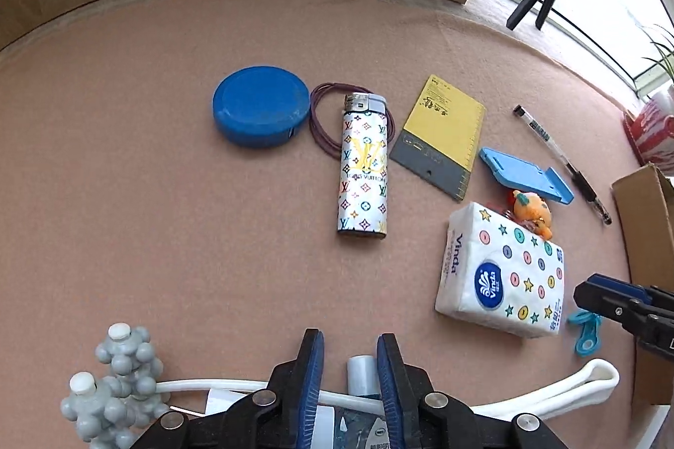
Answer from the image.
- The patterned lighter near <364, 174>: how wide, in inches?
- 0.9 in
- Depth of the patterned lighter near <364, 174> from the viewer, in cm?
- 13.8 cm
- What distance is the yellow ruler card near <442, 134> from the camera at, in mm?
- 173 mm
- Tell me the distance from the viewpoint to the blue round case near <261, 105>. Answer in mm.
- 131 mm
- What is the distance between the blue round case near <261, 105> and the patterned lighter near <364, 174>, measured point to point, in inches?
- 2.4 in
